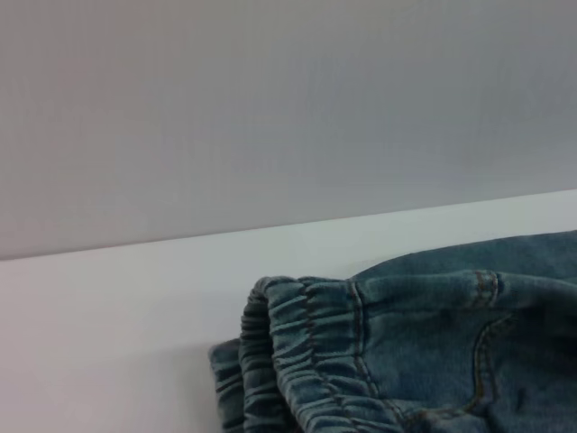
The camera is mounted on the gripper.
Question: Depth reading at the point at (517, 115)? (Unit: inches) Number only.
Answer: 14.5

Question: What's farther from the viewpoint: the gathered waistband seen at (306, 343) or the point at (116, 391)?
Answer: point at (116, 391)

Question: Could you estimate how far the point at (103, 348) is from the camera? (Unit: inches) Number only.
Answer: 12.4

